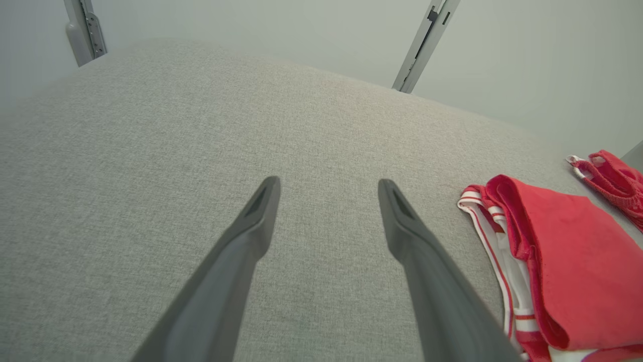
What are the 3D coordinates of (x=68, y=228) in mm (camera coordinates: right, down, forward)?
(-176, 39, 162)

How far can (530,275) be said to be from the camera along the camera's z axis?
20.1 cm

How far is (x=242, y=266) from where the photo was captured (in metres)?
0.071

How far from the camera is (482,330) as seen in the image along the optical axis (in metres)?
0.052

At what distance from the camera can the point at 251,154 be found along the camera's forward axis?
0.802ft

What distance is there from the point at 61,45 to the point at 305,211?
0.850 meters

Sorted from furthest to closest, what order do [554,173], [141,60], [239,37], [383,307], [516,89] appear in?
1. [516,89]
2. [239,37]
3. [554,173]
4. [141,60]
5. [383,307]

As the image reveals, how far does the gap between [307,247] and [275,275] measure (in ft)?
0.107

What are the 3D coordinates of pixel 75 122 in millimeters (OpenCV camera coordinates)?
(-236, -48, 225)

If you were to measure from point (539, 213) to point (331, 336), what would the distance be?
22.8 centimetres

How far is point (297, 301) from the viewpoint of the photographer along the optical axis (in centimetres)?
17.3

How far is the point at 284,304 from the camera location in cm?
17.0

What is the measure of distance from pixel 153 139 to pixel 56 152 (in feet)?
0.247

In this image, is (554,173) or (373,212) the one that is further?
(554,173)

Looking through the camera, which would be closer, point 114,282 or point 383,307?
point 114,282

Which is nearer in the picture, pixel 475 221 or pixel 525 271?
pixel 525 271

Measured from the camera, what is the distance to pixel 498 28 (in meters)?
0.727

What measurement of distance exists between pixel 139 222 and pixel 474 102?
103.8 centimetres

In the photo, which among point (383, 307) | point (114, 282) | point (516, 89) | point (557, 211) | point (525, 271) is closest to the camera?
point (114, 282)

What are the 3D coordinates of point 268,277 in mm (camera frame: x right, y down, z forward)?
(-38, 75, 177)

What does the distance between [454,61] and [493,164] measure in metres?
0.606

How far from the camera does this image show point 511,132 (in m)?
0.482

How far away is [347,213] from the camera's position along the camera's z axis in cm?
22.6
